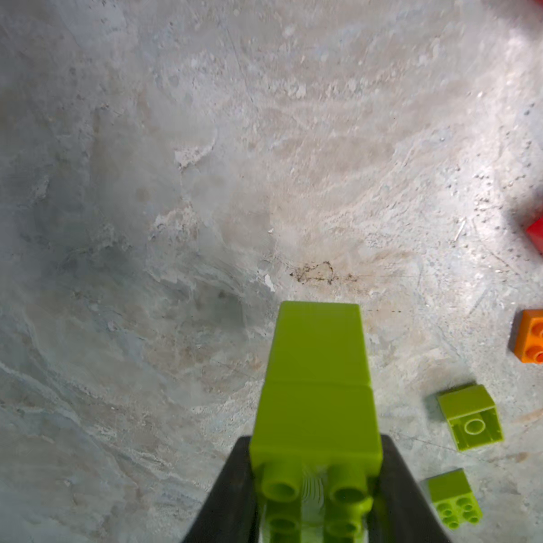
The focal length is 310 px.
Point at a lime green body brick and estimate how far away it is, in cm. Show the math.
Location: (465, 404)
Endpoints: (462, 388), (478, 445)
Span in pixels = √((478 − 462)² + (445 − 388)²) = 59 px
True span ≈ 4.0 cm
Distance from the camera = focal length × true span / span in pixels = 310 × 4.0 / 59 = 21.0 cm
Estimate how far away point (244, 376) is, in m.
0.23
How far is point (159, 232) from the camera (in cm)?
18.5
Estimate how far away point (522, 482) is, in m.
0.26
